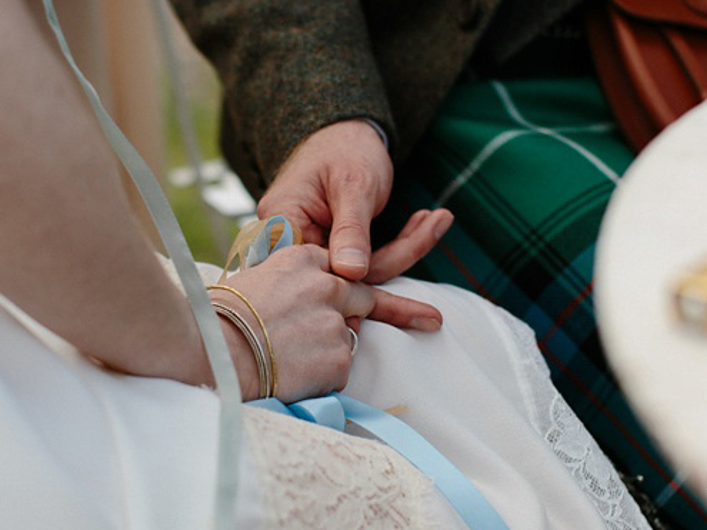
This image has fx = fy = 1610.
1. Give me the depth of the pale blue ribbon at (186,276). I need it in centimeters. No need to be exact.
Approx. 68 cm.
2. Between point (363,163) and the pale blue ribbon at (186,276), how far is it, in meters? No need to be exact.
Approx. 0.34 m.
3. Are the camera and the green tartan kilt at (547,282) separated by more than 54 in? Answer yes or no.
No.
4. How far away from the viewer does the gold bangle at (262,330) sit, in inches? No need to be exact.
Approx. 31 in.
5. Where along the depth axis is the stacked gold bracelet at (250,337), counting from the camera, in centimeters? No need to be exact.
Approx. 78 cm.
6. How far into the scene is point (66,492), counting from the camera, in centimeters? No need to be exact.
Approx. 64 cm.
